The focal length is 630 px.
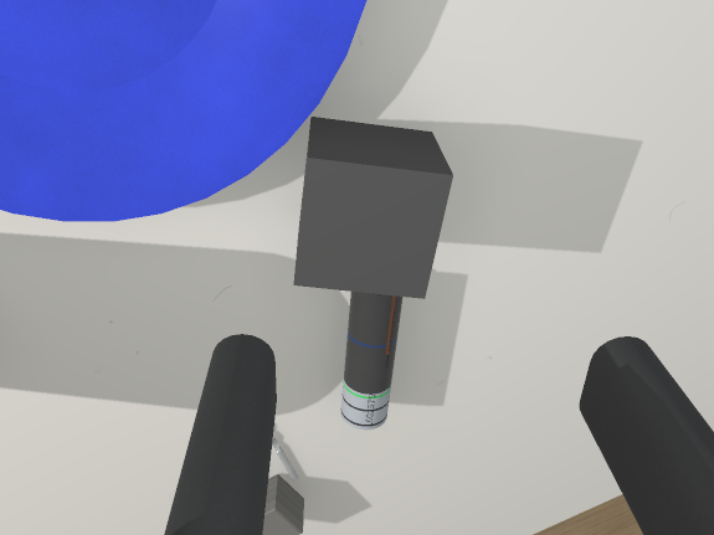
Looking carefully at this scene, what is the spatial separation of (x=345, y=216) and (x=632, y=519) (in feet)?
4.955

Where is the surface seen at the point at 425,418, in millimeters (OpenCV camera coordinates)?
(33, 72, 301)

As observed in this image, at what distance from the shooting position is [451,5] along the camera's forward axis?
212 mm

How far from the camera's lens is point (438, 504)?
33.1cm

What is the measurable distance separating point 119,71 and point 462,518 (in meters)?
0.272

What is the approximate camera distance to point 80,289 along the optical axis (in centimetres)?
25.9

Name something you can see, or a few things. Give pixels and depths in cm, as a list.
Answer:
- cube (370, 209): 19.8 cm
- battery (369, 359): 25.7 cm

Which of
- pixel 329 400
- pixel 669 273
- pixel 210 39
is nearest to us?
pixel 210 39

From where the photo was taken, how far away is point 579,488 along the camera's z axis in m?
0.329

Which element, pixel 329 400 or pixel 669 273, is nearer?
pixel 669 273

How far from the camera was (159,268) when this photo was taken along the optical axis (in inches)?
10.08

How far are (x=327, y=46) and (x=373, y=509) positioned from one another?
0.237m

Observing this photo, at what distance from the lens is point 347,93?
0.738 ft

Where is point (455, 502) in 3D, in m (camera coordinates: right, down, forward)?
(0.051, 0.123, 0.330)

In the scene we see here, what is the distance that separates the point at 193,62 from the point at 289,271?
3.51 inches

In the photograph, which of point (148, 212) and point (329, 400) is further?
point (329, 400)

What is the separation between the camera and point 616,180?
0.806 feet

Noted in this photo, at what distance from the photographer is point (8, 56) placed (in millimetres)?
210
